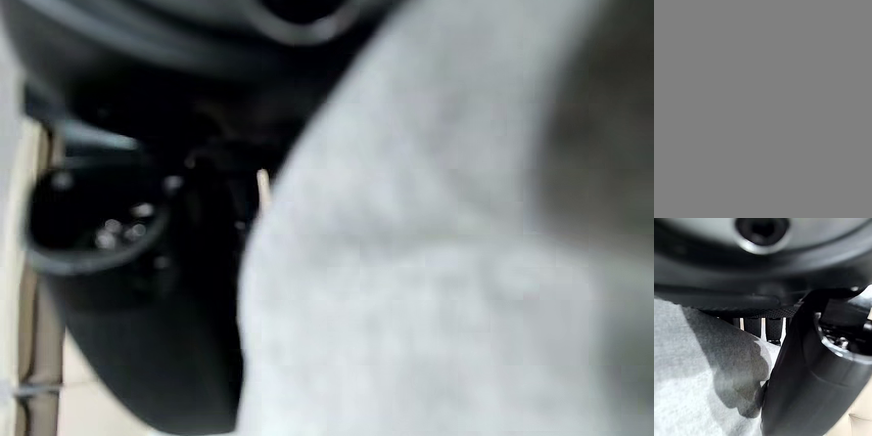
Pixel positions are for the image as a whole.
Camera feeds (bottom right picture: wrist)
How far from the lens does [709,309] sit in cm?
7.4

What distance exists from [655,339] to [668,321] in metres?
0.010

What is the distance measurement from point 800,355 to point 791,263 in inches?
1.49

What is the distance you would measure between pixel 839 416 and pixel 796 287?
6.6 centimetres

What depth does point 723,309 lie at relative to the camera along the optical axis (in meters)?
0.077

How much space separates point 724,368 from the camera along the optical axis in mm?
72

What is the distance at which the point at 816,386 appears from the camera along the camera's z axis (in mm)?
58

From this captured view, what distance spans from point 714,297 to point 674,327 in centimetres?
2.5

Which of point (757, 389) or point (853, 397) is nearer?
point (853, 397)

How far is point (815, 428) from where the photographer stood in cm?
7.0

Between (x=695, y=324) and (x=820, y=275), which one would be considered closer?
(x=820, y=275)

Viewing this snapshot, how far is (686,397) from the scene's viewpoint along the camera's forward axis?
0.201 feet

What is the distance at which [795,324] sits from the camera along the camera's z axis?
0.065 meters

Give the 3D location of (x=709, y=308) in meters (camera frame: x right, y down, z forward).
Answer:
(-0.028, -0.009, 0.073)

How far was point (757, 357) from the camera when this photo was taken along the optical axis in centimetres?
8.9

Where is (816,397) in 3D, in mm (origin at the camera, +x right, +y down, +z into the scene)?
(24, 32, 60)

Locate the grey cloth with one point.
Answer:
[670, 368]

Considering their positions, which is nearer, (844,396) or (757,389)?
(844,396)
